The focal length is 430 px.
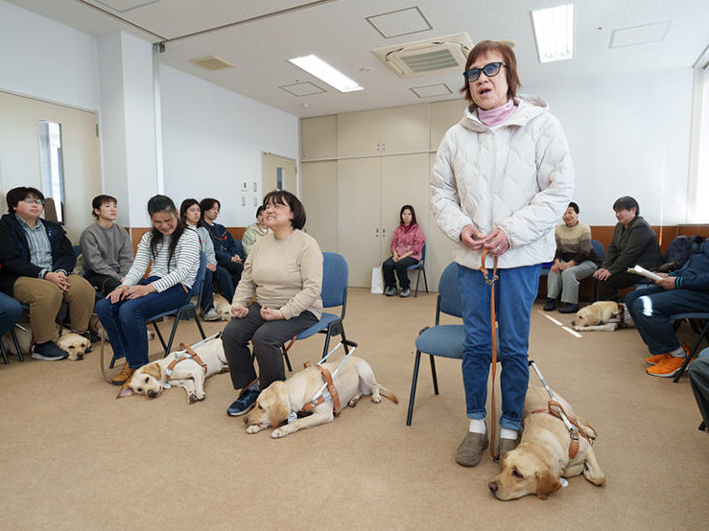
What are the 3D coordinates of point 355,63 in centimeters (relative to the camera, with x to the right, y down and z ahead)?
(2, -237, 498)

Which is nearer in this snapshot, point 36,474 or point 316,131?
point 36,474

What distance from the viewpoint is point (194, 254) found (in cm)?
307

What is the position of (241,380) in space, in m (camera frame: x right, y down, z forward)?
(-0.66, 0.67, 2.49)

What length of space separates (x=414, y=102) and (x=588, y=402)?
17.3 feet

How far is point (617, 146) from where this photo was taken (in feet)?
18.1

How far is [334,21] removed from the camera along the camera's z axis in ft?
13.0

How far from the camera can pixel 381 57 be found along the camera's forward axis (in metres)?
4.72

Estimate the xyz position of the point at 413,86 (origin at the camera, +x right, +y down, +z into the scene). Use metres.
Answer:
(0.81, -2.45, 5.79)

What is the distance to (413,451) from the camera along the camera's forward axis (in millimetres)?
1962

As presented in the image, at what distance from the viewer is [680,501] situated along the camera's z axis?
5.15ft

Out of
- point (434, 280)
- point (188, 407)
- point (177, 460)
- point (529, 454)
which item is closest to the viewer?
point (529, 454)

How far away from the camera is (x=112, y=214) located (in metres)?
4.11

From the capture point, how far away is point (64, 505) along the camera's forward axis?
1.63m

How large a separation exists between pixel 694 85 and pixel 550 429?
5575 mm

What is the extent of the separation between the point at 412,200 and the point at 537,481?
5.62 metres

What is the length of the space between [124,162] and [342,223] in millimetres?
3736

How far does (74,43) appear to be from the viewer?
4.21 meters

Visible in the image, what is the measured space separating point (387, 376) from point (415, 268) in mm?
3582

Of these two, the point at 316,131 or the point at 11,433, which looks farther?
the point at 316,131

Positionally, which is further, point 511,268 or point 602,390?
point 602,390

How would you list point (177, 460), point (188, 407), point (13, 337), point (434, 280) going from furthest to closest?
point (434, 280) > point (13, 337) > point (188, 407) > point (177, 460)

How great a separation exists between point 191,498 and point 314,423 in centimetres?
68
